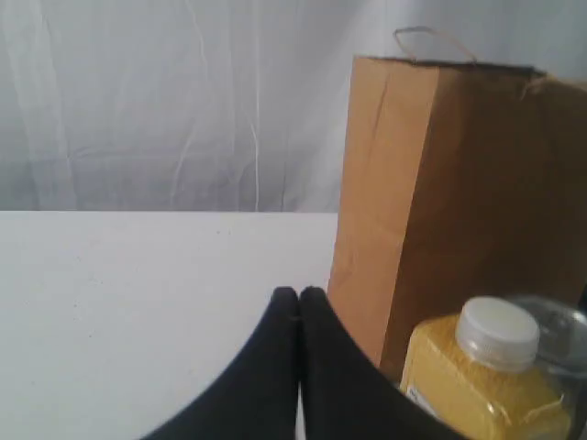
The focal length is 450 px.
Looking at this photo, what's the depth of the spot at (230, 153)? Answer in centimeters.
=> The spot at (230, 153) sits about 80.4 cm away.
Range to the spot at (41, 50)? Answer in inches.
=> Around 27.6 in.
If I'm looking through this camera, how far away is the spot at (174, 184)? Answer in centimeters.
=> Around 81.1 cm.
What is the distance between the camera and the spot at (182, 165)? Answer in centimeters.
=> That's 80.0 cm.
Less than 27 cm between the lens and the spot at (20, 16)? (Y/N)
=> N
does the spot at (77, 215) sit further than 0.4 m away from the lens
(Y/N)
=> Y
